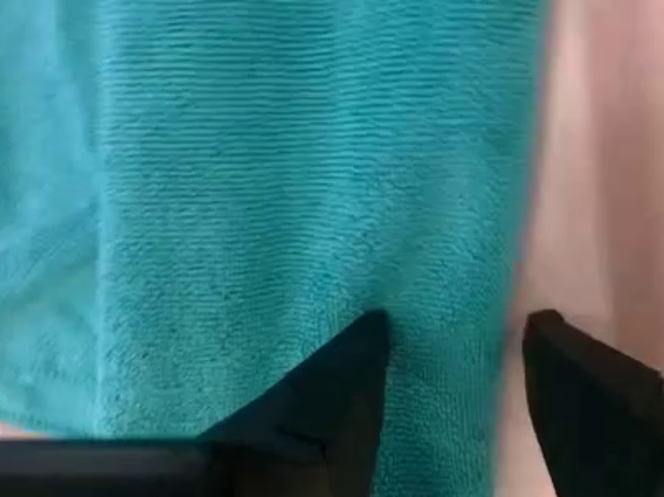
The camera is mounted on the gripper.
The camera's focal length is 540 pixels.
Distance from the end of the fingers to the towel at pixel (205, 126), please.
6.6cm.
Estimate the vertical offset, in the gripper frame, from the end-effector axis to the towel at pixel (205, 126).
Up: 4.2cm.
